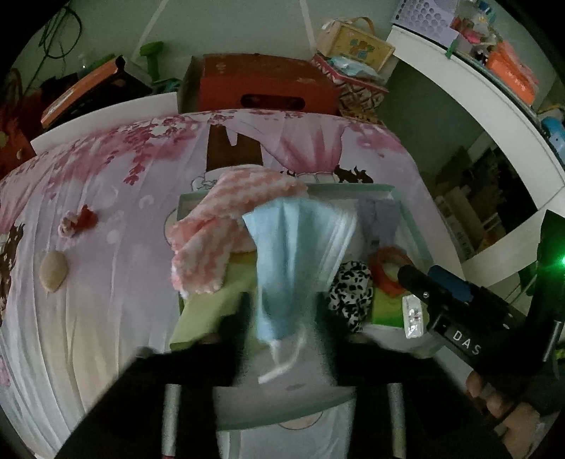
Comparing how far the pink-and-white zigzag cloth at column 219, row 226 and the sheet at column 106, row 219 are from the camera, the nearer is the pink-and-white zigzag cloth.
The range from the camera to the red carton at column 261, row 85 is 38 centimetres.
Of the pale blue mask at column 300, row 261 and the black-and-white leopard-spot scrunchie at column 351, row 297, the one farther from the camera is the black-and-white leopard-spot scrunchie.
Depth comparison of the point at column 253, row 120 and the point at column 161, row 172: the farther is the point at column 253, row 120.
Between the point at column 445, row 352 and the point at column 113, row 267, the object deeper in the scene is the point at column 445, row 352.
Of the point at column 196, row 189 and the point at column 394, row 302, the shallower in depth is the point at column 394, row 302.
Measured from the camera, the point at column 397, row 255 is 22 centimetres away.
